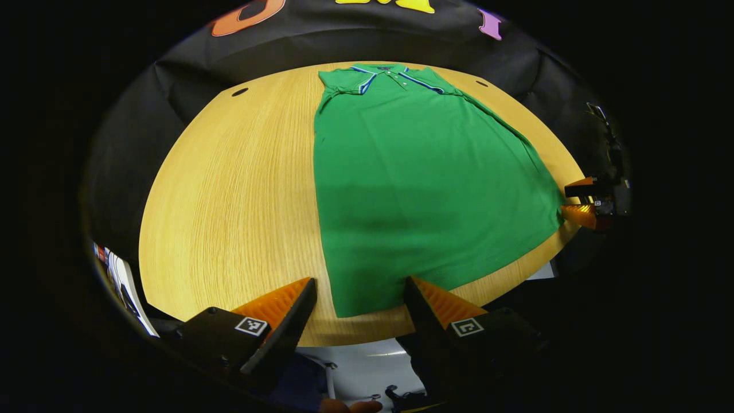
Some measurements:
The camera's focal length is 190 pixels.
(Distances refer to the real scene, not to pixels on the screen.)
[INFO] Euclidean distance the spot at x=453, y=261 to the spot at x=343, y=210: 4in
[INFO] depth at the spot at x=327, y=131: 9in
[INFO] viewer distance to the spot at x=453, y=261: 6in
